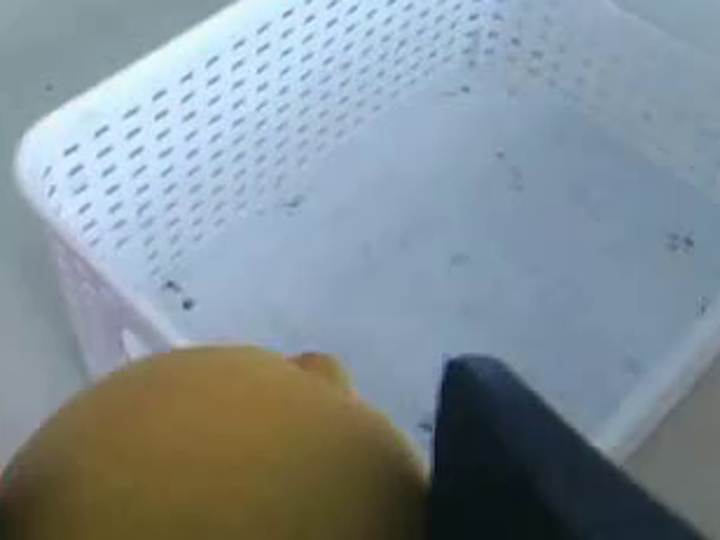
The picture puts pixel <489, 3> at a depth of 41.4 centimetres.
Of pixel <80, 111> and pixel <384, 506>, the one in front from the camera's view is pixel <384, 506>.
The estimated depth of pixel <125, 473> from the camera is 11.0 centimetres.
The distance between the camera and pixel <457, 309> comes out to 36.6 centimetres.
